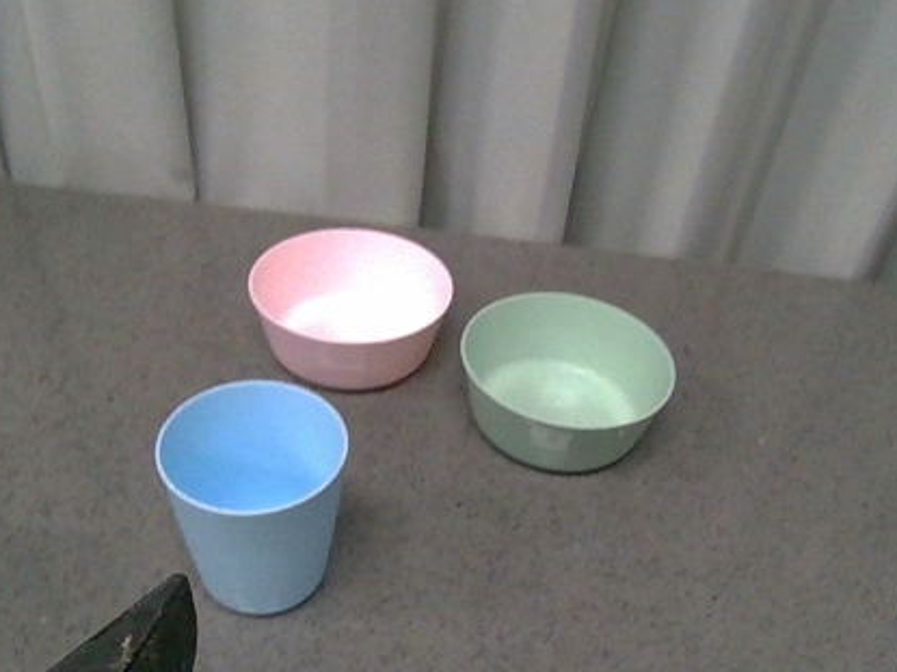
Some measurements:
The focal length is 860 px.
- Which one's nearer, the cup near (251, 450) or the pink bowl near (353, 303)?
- That would be the cup.
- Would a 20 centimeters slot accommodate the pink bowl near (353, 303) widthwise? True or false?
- True.
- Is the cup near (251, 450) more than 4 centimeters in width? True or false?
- True.
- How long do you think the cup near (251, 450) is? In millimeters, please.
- I make the cup near (251, 450) about 101 millimeters.
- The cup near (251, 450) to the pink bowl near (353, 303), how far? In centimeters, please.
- Around 19.6 centimeters.
